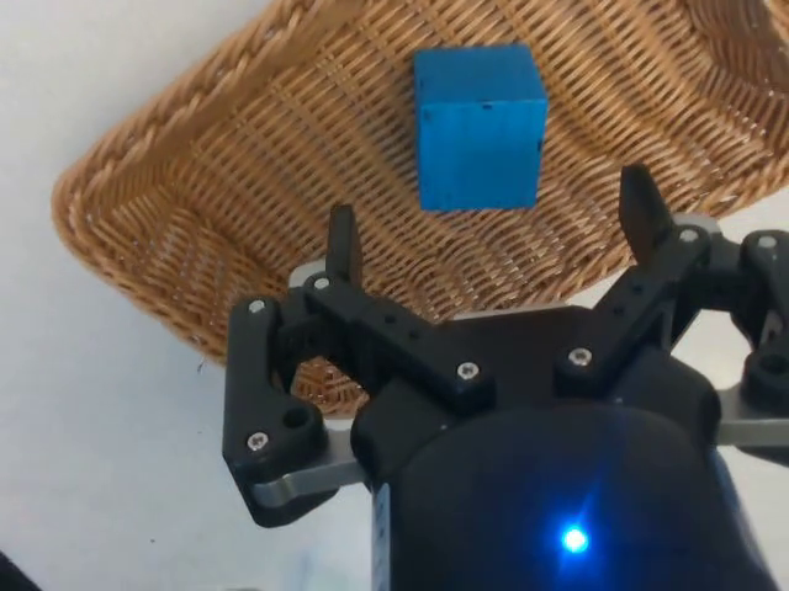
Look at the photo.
Query: Would the wicker basket at pixel (195,206) be on the left or right hand side of a person looking over the camera's shoulder?
Result: left
Query: Which side of the wicker basket at pixel (195,206) do I nudge, right or left, so it ends up closer to the middle of the image?
Result: left
